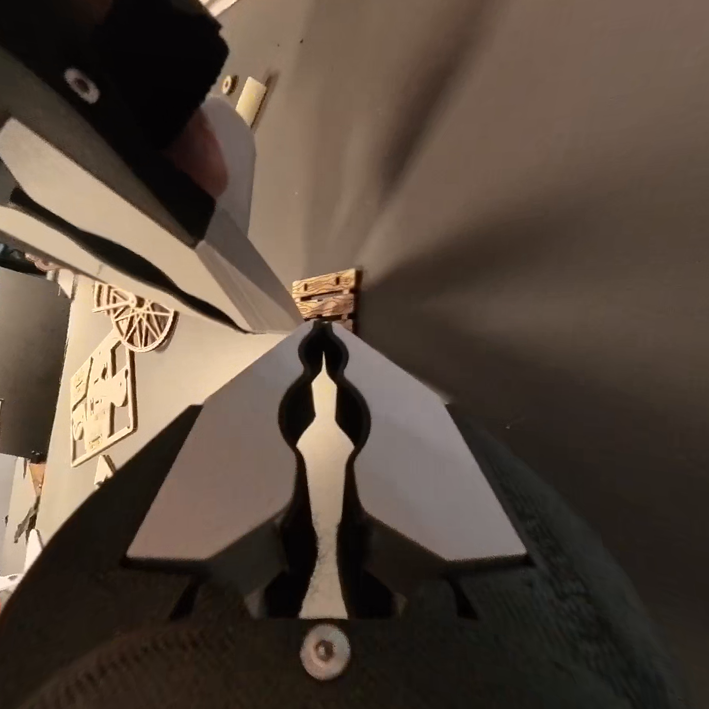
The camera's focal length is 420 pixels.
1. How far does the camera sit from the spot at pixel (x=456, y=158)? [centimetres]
13.0
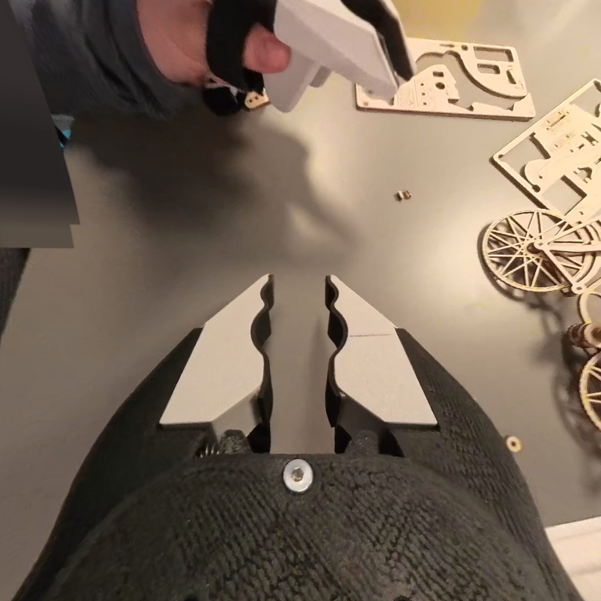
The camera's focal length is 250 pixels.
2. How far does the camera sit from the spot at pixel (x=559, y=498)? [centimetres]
15.6
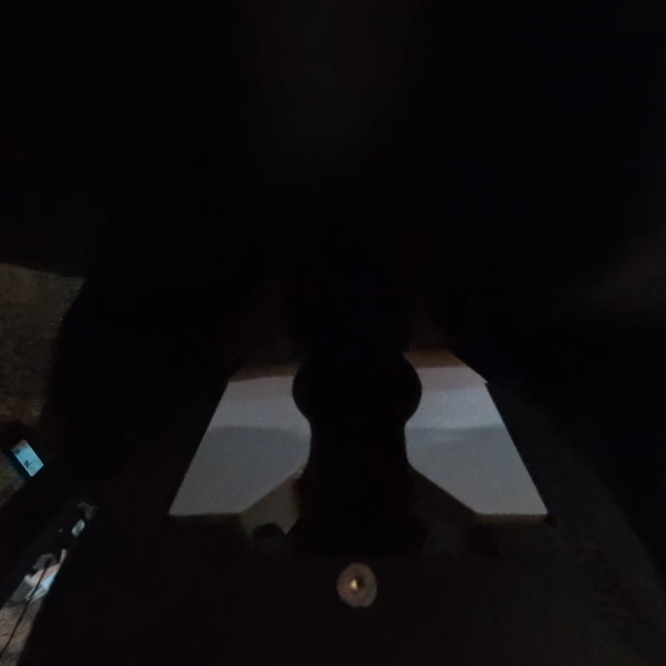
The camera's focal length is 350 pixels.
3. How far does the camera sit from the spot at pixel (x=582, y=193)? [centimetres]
6.9
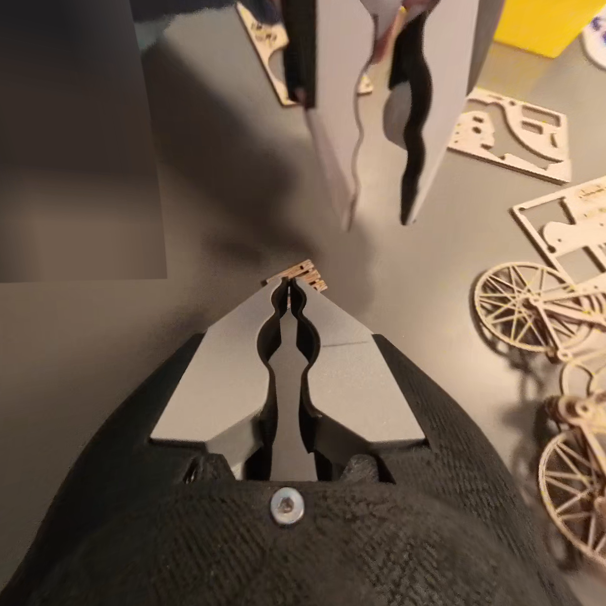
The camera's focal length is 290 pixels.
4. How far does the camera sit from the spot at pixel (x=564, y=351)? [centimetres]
18.6
